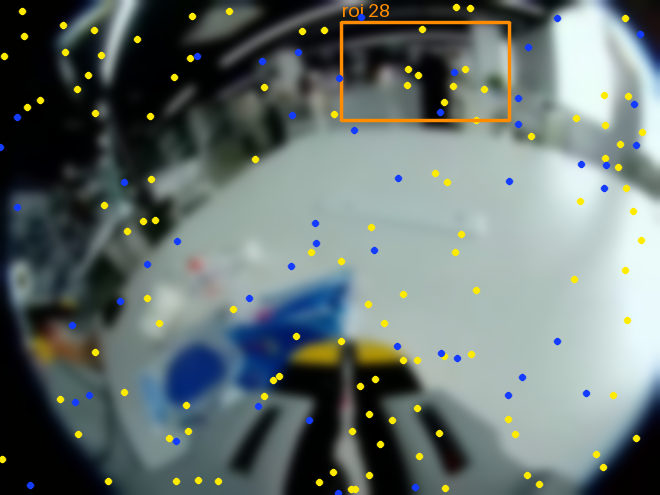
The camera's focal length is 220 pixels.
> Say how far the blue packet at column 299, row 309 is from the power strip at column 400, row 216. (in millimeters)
246mm
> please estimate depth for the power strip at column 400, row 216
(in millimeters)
340mm
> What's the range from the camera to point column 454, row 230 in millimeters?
292mm
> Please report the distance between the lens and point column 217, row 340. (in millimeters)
220mm
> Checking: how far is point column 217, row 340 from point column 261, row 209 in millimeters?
310mm
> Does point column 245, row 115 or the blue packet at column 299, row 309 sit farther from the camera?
point column 245, row 115
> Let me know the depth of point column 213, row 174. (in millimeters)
3241mm
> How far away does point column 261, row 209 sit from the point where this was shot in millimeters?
460mm
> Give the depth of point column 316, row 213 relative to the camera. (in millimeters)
400mm
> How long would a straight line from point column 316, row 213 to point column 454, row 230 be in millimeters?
241mm
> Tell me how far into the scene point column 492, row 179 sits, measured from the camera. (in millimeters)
376mm
